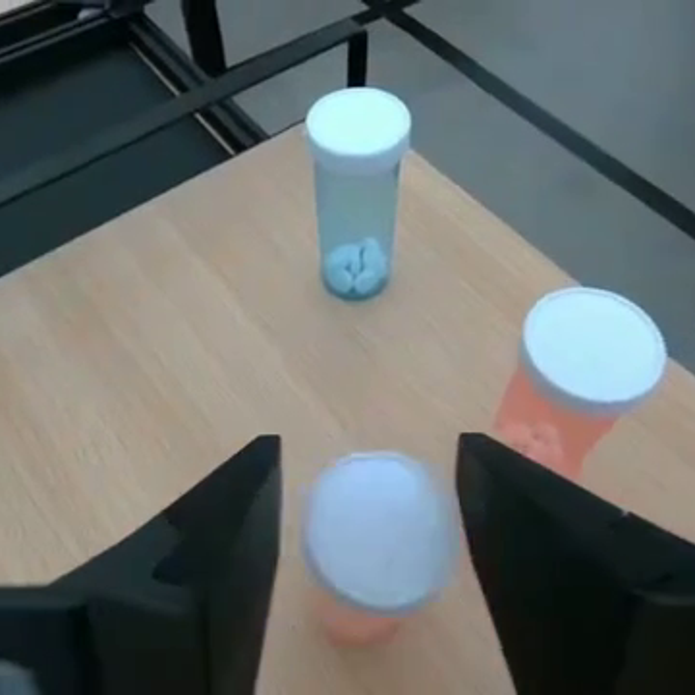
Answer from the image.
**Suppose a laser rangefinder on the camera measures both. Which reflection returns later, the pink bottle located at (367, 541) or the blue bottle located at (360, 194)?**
the blue bottle

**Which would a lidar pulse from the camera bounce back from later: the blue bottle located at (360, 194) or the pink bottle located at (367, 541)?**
the blue bottle

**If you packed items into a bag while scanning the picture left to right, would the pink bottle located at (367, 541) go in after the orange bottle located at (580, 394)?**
no

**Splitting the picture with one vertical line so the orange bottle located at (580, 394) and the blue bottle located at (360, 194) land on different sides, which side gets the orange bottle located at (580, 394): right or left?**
right

